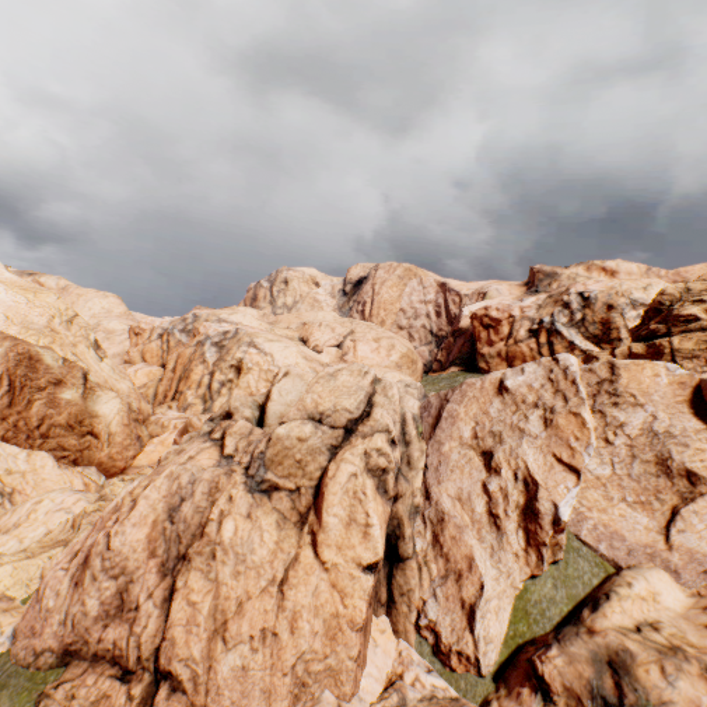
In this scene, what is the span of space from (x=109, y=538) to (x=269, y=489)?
14.9 feet

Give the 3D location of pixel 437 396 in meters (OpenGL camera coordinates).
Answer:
(3.10, -1.54, -16.17)

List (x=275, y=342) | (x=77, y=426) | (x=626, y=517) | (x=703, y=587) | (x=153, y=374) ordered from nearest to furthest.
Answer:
(x=703, y=587) → (x=626, y=517) → (x=77, y=426) → (x=275, y=342) → (x=153, y=374)

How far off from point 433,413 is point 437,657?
6.88m

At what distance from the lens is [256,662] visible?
11734mm

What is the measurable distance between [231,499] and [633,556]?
1135 centimetres

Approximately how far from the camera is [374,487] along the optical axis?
42.1 feet

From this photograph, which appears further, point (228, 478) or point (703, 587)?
point (228, 478)

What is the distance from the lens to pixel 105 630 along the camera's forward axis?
13.7 m

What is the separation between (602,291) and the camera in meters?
60.9

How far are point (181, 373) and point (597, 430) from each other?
60.1 metres

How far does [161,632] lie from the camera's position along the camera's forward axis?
13454 millimetres

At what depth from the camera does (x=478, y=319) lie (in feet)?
247

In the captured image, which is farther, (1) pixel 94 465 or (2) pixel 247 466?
(1) pixel 94 465

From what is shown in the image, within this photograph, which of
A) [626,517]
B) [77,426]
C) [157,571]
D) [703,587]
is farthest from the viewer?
[77,426]

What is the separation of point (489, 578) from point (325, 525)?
177 inches

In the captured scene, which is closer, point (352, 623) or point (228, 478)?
point (352, 623)

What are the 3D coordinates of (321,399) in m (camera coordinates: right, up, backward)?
(-0.98, -1.46, -14.90)

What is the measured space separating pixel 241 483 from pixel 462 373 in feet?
214

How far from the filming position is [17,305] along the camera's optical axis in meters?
44.5

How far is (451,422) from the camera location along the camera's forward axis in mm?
14980

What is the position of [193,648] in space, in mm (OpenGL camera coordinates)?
(-3972, -7449, -12446)

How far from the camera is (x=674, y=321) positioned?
1620 centimetres
